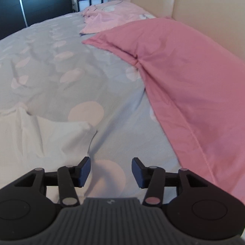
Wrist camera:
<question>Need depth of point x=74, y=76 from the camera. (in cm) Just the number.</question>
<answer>35.2</answer>
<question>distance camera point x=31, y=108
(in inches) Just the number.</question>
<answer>11.1</answer>
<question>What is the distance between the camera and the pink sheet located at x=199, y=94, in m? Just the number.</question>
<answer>0.240</answer>
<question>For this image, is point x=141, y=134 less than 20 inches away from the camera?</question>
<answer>yes</answer>
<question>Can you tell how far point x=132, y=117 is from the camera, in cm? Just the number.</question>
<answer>27.6</answer>
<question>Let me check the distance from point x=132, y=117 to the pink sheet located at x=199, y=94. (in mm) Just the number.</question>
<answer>140</answer>
